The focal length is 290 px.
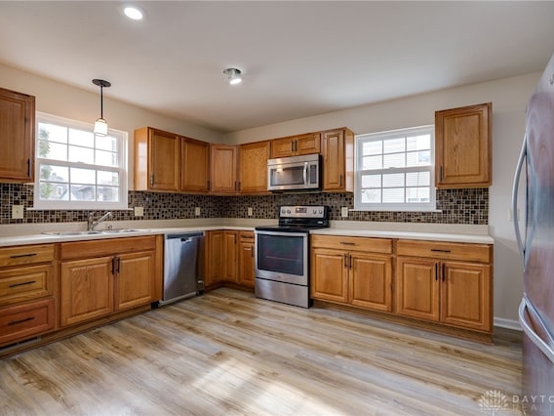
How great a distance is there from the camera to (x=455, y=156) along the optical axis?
278 centimetres

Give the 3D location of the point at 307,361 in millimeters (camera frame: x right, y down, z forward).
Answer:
(229, 1152, 2140)

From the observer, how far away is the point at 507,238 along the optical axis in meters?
2.79

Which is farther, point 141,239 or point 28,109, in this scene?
point 141,239

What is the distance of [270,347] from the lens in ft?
7.76

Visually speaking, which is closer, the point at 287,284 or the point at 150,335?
the point at 150,335

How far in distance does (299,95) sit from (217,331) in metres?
2.65

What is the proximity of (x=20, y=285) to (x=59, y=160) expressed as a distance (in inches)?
54.9

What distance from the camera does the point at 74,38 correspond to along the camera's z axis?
2.15m

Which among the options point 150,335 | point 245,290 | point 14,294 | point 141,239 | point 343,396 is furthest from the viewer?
point 245,290

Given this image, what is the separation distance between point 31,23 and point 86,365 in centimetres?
244

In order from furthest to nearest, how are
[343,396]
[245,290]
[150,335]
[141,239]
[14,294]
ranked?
[245,290] > [141,239] > [150,335] > [14,294] > [343,396]

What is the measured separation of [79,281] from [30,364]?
693 millimetres

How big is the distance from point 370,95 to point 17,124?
338cm

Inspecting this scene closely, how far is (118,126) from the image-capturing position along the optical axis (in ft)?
11.2

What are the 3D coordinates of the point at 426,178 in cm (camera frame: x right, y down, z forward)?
(170, -34, 326)

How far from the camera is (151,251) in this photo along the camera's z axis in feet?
10.5

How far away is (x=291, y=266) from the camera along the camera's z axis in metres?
3.46

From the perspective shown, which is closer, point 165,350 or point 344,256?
point 165,350

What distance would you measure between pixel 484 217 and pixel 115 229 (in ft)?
13.1

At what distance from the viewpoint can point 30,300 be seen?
7.40 ft

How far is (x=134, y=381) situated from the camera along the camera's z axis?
188 centimetres

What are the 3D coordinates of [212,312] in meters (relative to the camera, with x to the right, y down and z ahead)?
(-0.72, 1.16, 3.17)
